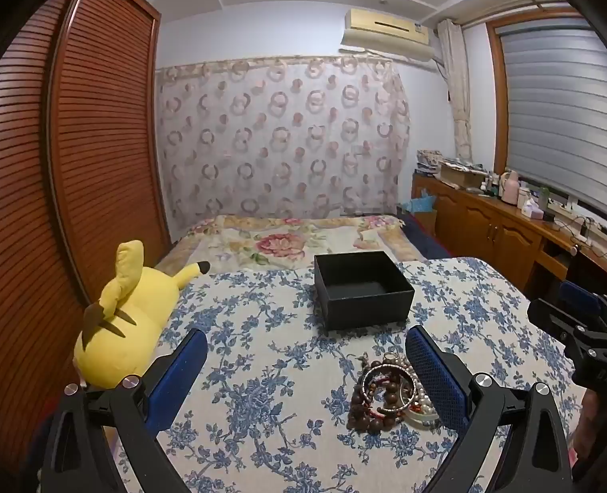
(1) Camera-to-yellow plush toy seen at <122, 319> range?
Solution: 45cm, roughly.
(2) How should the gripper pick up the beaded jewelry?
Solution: Grip it gently and lift slowly, so the strings don't snap and no pieces slip out of the pile.
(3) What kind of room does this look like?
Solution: It looks like a bedroom with a bed, wooden cabinets and an air conditioner on the wall.
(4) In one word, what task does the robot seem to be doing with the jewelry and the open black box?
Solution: Packing
